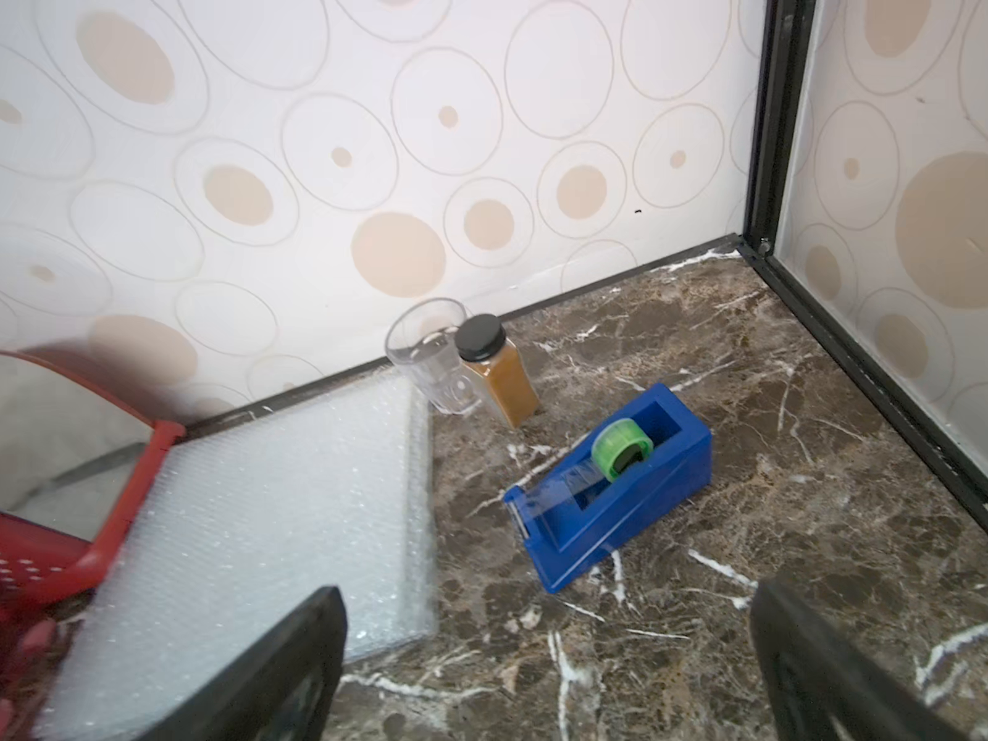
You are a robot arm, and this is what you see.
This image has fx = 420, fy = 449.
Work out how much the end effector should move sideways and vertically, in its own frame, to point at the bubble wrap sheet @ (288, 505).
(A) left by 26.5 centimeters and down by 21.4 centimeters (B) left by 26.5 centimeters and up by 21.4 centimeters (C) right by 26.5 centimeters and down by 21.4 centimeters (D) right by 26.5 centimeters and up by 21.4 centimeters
A
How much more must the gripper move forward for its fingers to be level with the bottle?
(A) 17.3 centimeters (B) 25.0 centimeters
B
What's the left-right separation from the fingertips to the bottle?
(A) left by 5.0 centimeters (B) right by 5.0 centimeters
A
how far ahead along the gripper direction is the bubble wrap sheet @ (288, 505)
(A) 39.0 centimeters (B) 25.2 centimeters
B
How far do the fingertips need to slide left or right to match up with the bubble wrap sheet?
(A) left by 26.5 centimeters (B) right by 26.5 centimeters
A
